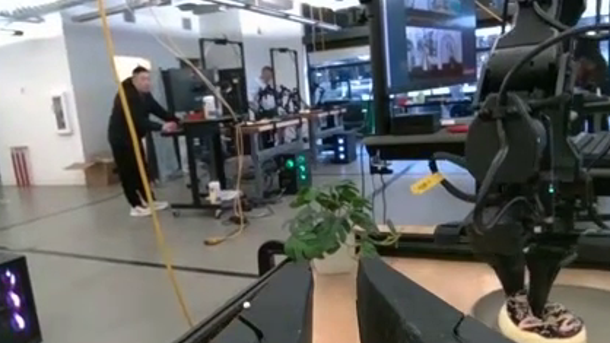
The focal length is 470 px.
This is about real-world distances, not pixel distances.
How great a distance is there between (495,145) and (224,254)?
3.15 metres

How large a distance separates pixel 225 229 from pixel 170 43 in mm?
2587

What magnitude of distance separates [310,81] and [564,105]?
16.270ft

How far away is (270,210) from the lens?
4.58 m

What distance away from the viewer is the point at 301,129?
519.7 cm

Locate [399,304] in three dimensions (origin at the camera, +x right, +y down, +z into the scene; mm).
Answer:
(16, 23, 80)

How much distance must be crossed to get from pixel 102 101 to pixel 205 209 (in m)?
2.38

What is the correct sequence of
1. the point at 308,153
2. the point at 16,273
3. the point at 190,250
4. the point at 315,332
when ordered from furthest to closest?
the point at 308,153
the point at 190,250
the point at 16,273
the point at 315,332

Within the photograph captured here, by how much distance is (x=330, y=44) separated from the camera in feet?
17.70

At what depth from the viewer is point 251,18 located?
17.816ft

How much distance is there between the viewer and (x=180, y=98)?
4.80 metres

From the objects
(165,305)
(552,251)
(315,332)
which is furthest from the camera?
(165,305)

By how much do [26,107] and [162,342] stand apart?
4.87m

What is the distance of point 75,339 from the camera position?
2.29 metres

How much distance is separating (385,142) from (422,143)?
9.8 centimetres

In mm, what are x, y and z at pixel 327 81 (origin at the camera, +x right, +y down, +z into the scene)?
(243, -996, 5296)

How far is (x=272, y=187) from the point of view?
4975 mm

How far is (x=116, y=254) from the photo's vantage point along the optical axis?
3.60 m

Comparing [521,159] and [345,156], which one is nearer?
[521,159]

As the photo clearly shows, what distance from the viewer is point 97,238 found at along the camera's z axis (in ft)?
13.38

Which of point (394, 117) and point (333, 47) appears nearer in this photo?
point (394, 117)

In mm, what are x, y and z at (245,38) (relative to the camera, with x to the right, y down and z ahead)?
(-684, -1517, 5452)

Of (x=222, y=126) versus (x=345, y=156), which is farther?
(x=345, y=156)
